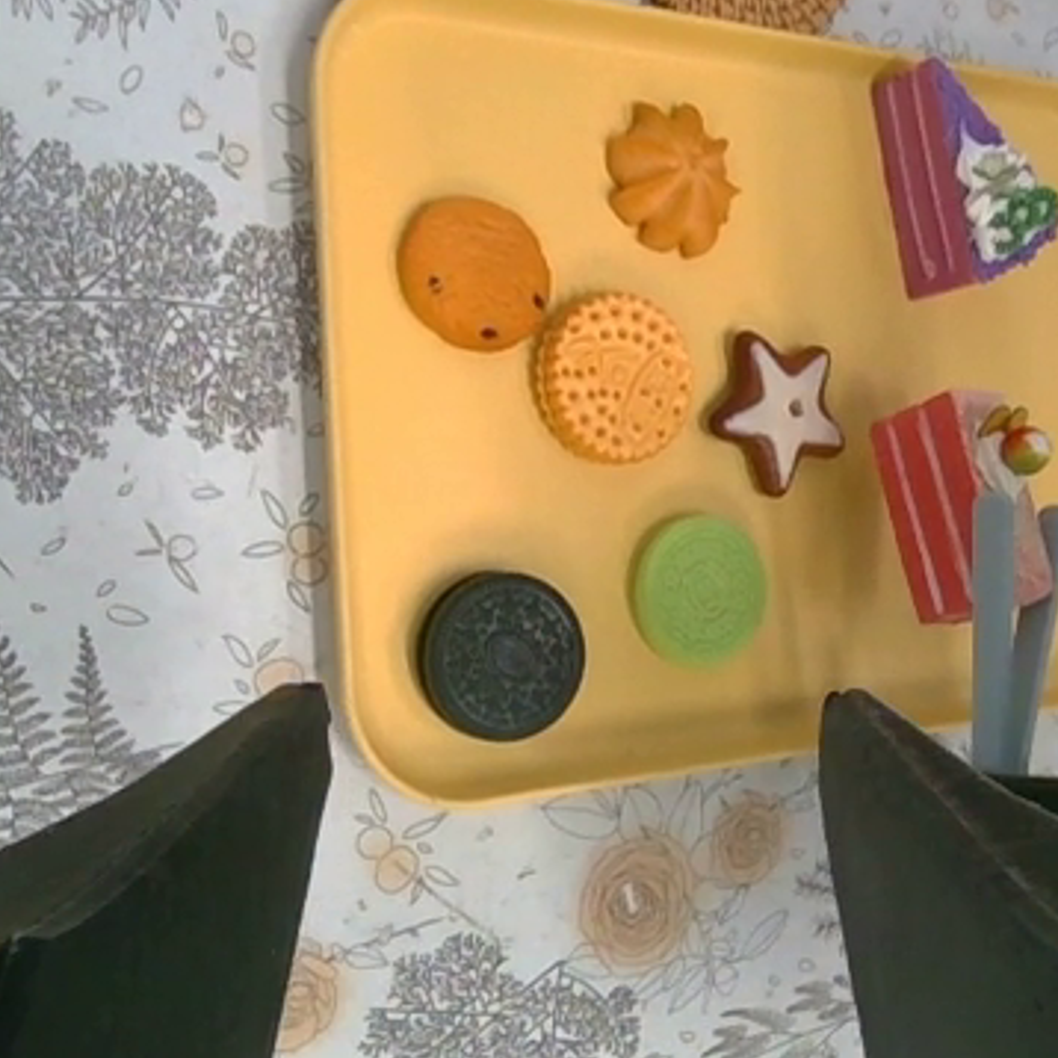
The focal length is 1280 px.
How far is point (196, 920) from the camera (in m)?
0.10
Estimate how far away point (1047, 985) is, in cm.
7.6
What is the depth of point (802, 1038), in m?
0.41
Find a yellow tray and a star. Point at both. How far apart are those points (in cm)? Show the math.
Yellow tray: pixel (489, 75), depth ≈ 35.1 cm
Star: pixel (775, 421), depth ≈ 38.6 cm
Offset in the image plane ≈ 12.5 cm
Depth offset = 38.6 - 35.1 = 3.5 cm
Straight-line distance = √(offset in the image plane² + depth offset²) = √(12.5² + 3.5²) = 13.0 cm
